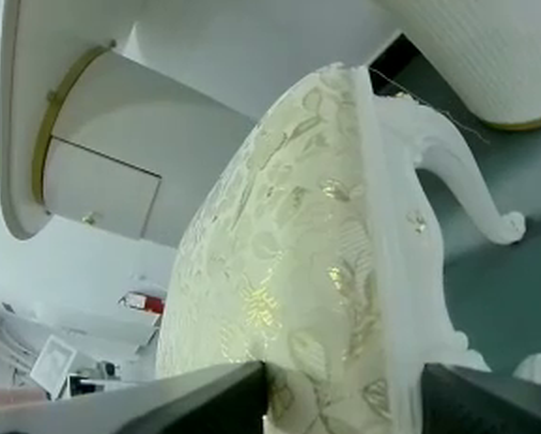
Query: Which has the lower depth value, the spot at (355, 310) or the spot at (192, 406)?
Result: spot at (192, 406)
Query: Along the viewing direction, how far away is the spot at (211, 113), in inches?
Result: 23.4
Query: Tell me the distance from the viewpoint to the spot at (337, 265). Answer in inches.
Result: 4.4
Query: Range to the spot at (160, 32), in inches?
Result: 23.6
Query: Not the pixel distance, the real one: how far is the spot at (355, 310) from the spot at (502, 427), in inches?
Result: 2.5
